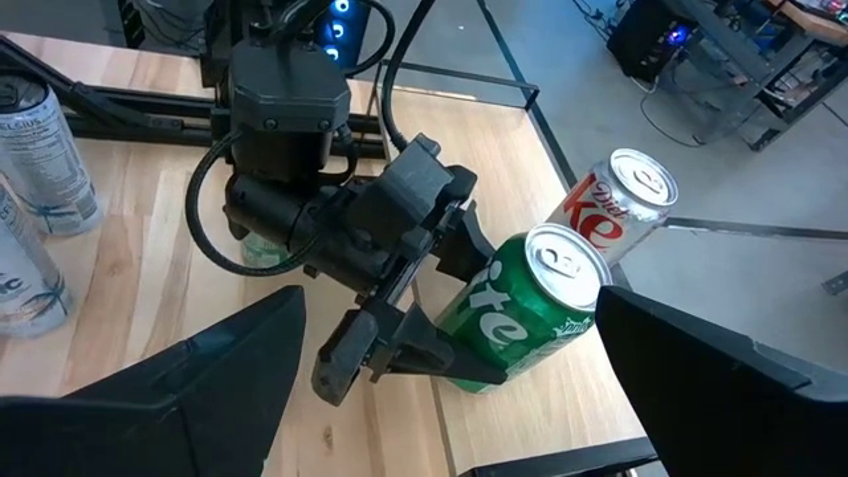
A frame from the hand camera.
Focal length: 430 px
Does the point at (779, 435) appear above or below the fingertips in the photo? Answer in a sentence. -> The point at (779, 435) appears below the fingertips in the photo.
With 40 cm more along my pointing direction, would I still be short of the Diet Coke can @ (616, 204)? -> No
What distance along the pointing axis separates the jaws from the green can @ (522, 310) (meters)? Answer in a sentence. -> The axial distance from the jaws to the green can @ (522, 310) is 0.098 m.
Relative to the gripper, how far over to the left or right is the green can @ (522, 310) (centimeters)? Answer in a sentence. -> The horizontal offset in the image from the tool tip to the green can @ (522, 310) is 4.1 cm right.
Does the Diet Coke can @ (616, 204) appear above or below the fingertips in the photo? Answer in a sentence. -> The Diet Coke can @ (616, 204) appears above the fingertips in the photo.
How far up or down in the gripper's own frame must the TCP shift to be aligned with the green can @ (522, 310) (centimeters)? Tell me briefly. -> It's 5.9 cm down in the gripper's frame.
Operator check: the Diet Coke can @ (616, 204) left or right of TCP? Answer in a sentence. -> For alignment with the Diet Coke can @ (616, 204), the direction of travel is right.
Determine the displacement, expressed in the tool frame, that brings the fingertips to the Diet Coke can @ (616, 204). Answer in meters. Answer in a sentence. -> The gripper should go 0.124 m right, 0.029 m down and 0.191 m forward.
